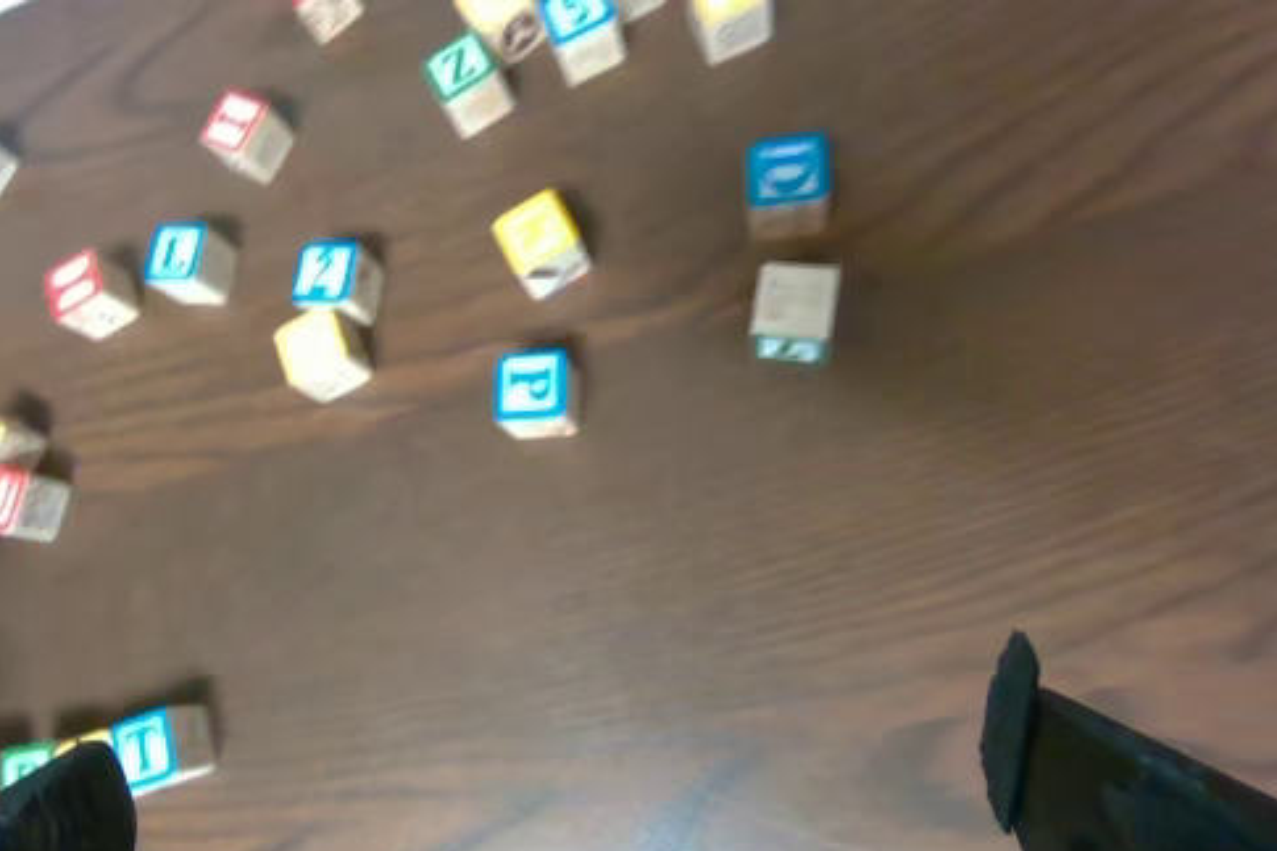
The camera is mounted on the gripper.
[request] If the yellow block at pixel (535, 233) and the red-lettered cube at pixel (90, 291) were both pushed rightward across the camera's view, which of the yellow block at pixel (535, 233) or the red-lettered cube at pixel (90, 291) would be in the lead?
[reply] The yellow block
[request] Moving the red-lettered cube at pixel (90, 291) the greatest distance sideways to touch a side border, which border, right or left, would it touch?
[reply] Right
